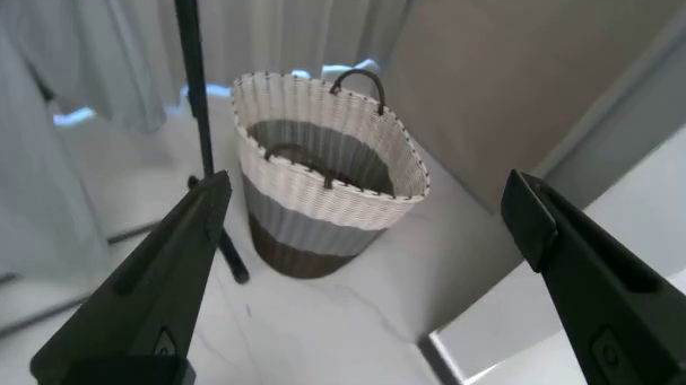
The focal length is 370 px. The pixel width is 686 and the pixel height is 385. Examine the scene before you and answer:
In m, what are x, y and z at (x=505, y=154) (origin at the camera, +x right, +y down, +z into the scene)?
(0.567, -0.135, 1.284)

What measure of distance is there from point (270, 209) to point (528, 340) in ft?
2.027

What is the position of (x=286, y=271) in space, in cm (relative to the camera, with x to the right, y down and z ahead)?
(-16.6, 23.0, 107.6)

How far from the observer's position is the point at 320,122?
1053 millimetres

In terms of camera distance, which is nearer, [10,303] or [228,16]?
[10,303]

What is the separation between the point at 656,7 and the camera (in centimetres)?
88.2

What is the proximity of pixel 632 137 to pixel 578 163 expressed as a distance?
15.3 cm

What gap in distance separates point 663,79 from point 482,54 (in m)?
0.514

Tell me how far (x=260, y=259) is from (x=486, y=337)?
2.149ft

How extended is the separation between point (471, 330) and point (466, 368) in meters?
0.133

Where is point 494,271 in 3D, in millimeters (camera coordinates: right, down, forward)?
(518, 270, 1262)

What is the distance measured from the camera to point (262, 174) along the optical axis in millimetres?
793

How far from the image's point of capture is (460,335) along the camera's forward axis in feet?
2.904

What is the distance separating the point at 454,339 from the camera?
0.906m

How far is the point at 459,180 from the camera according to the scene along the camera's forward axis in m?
1.477

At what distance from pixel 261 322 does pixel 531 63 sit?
1.117 meters

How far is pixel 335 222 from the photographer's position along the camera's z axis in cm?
86.2

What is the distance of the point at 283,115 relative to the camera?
3.427 feet

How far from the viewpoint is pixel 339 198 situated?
77.9 cm

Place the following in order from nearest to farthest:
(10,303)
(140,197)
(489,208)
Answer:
1. (10,303)
2. (140,197)
3. (489,208)

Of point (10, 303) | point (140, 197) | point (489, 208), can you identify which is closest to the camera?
point (10, 303)

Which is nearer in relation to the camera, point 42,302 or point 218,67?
point 42,302

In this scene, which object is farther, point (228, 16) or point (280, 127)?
point (228, 16)
